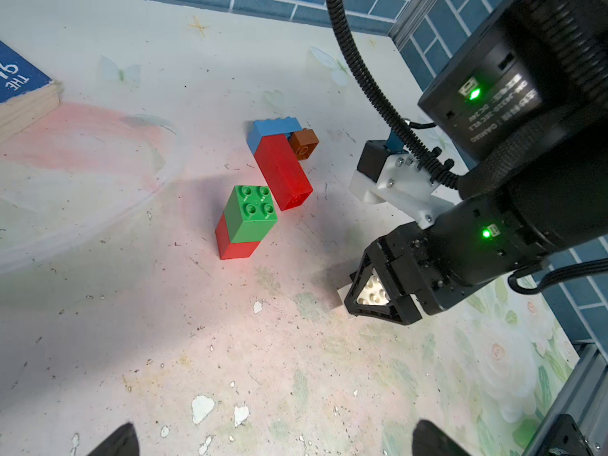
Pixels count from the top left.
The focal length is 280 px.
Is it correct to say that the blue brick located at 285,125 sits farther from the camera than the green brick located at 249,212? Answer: Yes
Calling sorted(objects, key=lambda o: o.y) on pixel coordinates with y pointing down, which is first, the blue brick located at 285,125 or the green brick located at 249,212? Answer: The blue brick
